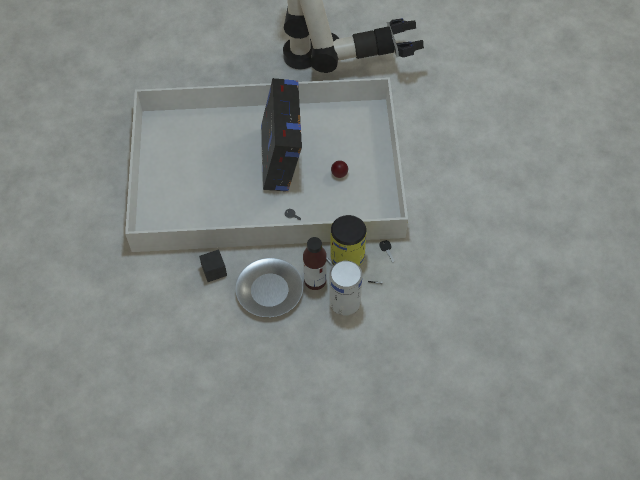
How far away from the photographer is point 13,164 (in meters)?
2.093

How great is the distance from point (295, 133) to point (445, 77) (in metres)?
0.502

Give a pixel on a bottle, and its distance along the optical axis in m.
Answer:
(315, 264), 1.823 m

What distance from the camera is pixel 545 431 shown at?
68.73 inches

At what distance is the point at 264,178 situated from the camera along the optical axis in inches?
79.50

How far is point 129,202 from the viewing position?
194.4cm

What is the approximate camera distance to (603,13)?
7.665 ft

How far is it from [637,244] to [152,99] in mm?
1156

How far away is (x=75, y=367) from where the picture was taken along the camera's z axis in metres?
1.823

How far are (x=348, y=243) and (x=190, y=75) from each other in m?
0.683

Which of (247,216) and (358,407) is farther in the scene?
(247,216)

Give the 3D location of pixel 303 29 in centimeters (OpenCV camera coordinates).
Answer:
(-3.9, -49.7, 212.9)

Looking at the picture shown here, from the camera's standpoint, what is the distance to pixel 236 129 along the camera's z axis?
2.139m

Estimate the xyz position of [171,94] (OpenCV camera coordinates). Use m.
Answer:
(-0.350, -0.343, 2.125)

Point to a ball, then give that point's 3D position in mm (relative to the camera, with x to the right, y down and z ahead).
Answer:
(339, 169), at (44, -159, 2032)

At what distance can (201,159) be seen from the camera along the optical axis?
2093mm

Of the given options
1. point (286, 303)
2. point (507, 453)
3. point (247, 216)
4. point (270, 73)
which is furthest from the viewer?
point (270, 73)

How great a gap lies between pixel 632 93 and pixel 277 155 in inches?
35.83

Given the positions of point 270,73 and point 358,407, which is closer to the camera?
point 358,407
